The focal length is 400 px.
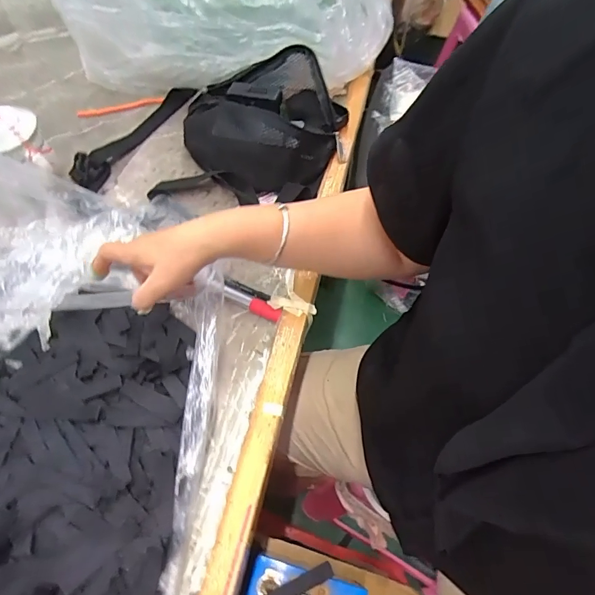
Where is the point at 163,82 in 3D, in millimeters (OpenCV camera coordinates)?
(-221, -352, 666)

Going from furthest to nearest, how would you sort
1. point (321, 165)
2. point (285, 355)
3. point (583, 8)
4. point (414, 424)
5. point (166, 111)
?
point (166, 111) → point (321, 165) → point (285, 355) → point (414, 424) → point (583, 8)

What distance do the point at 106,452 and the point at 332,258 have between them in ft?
0.961

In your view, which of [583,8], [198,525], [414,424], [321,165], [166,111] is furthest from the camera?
[166,111]

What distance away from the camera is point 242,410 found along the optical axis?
417mm

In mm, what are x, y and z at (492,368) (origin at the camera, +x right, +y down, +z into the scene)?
(107, 40, 224)

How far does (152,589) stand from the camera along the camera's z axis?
1.091ft

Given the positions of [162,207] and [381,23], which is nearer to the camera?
[162,207]

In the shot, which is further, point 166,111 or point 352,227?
point 166,111

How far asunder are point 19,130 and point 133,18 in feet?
0.788

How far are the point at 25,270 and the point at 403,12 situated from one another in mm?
1649

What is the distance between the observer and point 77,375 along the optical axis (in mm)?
422

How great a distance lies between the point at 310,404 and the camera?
0.536 meters

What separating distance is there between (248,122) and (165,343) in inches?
12.69

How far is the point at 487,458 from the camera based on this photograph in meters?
0.233

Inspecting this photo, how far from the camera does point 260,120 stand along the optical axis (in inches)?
21.51

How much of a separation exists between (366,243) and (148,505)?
1.070 ft

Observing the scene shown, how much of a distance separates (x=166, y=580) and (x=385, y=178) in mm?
384

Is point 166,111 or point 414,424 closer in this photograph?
point 414,424

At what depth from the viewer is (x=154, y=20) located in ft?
1.945

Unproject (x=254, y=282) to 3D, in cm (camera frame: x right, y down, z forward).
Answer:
(-5.5, -1.8, 51.2)

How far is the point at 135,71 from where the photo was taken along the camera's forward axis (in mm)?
651

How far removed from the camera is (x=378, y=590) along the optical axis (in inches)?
19.28
